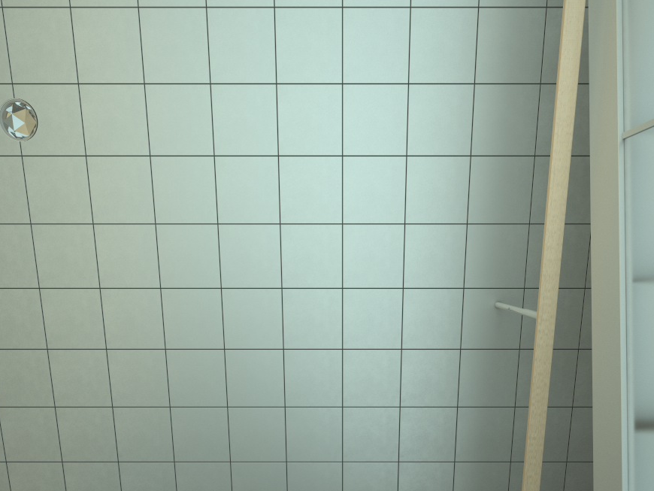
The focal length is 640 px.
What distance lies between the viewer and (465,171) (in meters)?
3.50

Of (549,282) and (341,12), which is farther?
(341,12)

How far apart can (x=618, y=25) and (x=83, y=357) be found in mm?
2863

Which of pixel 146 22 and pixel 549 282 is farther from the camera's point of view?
pixel 146 22

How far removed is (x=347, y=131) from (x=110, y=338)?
1.64 metres

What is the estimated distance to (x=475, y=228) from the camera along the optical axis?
138 inches

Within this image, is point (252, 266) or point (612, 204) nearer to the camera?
point (612, 204)

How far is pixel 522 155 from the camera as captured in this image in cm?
350

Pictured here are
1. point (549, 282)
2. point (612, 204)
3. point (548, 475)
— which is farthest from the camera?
point (548, 475)

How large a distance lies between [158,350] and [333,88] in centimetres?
160

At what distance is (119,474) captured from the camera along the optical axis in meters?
3.51

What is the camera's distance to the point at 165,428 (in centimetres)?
351

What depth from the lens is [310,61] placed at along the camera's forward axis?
3.53 metres

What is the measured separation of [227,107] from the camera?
11.6ft

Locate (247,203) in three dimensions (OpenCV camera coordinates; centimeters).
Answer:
(-41, -20, 353)

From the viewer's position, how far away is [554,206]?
104 inches

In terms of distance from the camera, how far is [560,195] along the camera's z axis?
264 cm

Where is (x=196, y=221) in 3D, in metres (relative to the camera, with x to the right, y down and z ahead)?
(-0.67, -0.11, 3.53)

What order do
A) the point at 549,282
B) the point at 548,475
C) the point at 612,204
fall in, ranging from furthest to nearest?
the point at 548,475
the point at 549,282
the point at 612,204

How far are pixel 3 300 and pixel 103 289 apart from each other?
54 centimetres

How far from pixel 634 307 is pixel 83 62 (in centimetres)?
281

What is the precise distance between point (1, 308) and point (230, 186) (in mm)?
1401

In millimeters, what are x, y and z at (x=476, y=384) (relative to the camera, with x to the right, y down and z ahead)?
(827, 738, 3473)
